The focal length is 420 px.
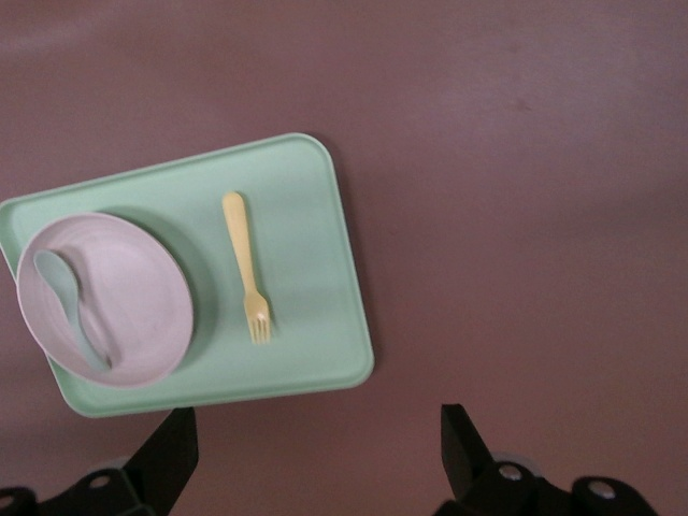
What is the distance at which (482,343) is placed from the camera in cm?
42.5

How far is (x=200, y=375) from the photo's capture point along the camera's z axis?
1.547ft

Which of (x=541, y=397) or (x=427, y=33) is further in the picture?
(x=541, y=397)

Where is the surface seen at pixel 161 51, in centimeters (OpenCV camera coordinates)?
(-17.2, -19.5, 38.5)

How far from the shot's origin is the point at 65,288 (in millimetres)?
446

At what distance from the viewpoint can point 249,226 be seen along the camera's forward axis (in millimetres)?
418

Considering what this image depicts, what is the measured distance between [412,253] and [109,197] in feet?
1.034

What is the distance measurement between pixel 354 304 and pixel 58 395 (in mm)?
389

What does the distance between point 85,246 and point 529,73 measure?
1.532 ft

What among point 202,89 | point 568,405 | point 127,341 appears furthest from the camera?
point 127,341

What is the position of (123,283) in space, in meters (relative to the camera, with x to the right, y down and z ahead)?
(-0.242, 0.025, 0.447)

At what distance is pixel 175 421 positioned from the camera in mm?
134

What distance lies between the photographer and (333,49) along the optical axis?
367mm

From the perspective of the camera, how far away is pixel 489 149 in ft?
1.229

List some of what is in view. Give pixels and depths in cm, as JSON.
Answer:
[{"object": "fork", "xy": [245, 263], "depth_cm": 42.7}, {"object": "tray", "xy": [313, 215], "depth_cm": 40.8}, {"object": "plate", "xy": [134, 312], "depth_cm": 45.6}]

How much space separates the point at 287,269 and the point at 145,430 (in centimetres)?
28.5

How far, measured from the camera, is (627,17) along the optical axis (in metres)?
0.335
